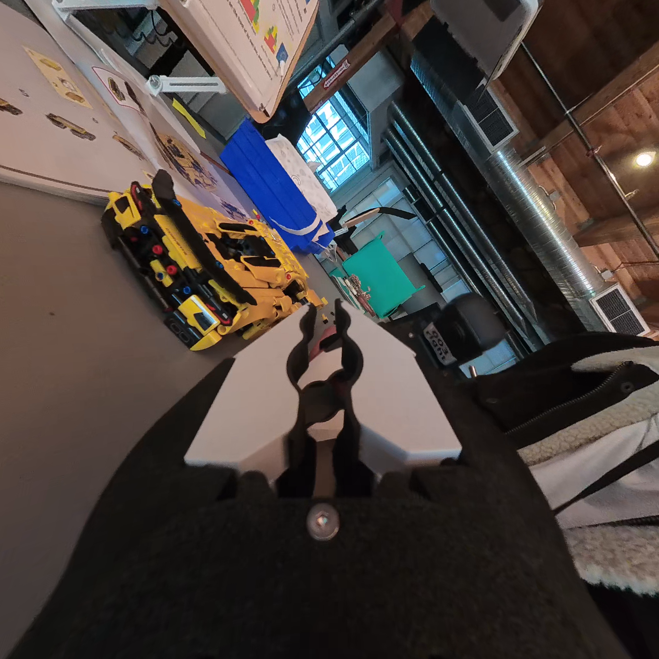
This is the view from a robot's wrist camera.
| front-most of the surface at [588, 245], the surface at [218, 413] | surface at [218, 413] |
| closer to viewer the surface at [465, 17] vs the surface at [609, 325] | surface at [465, 17] |
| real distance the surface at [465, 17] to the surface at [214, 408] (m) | 1.0 |
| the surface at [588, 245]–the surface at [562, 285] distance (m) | 0.5 |
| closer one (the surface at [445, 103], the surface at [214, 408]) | surface at [214, 408] |
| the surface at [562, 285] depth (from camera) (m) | 3.5 |
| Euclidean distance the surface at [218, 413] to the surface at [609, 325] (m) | 4.5 |
